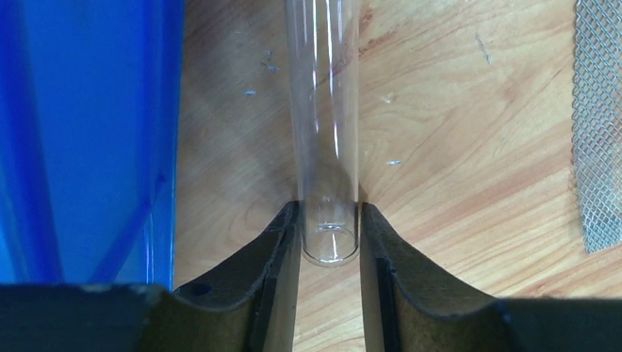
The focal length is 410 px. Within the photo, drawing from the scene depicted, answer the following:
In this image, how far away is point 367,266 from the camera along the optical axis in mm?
128

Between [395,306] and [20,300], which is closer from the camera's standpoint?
[20,300]

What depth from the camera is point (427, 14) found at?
4.49 inches

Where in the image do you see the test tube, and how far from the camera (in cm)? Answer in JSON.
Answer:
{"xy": [323, 73], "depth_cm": 12.1}

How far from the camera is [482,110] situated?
0.425ft

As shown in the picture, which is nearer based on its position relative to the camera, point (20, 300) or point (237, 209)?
point (20, 300)

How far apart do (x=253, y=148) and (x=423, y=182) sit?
61 mm

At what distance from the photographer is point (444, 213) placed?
152 millimetres

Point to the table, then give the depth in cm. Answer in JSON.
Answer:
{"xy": [465, 44], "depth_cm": 11.8}

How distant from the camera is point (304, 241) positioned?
15.4 cm

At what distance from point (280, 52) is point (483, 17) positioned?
0.199ft

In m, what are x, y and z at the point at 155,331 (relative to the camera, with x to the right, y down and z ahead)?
(-0.013, 0.013, 0.036)

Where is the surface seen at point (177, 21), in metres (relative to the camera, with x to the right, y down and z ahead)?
(-0.036, -0.042, 0.110)

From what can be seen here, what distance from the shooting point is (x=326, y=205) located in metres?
0.14

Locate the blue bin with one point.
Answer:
(50, 101)

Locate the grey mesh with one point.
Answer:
(606,120)

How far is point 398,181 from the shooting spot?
0.476 ft

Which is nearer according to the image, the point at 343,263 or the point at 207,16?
the point at 207,16

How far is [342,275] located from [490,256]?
0.202 ft

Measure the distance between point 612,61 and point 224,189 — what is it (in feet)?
0.44

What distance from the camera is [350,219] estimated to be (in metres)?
0.15
